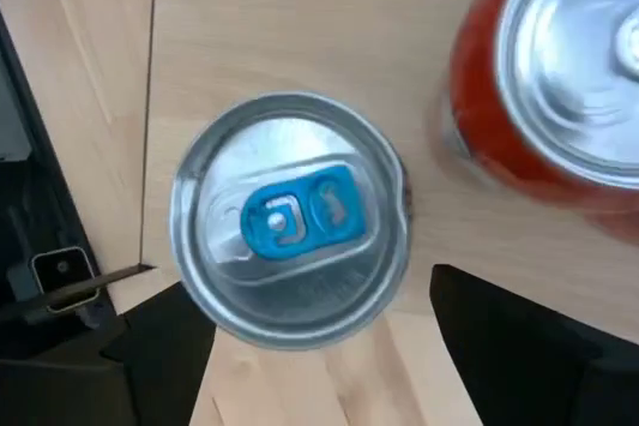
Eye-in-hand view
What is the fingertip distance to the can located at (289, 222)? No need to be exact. The gap between the jaw tips and the can located at (289, 222) is about 31 mm.
